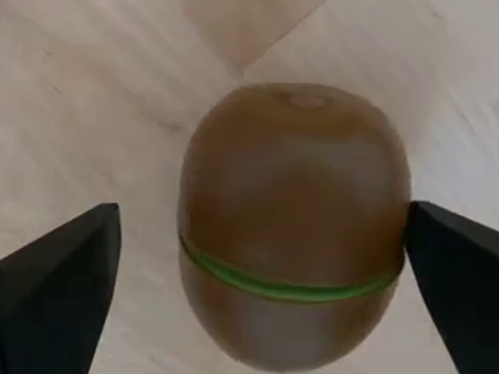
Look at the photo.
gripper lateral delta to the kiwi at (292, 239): 5 millimetres to the right.
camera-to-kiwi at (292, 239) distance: 103 millimetres.
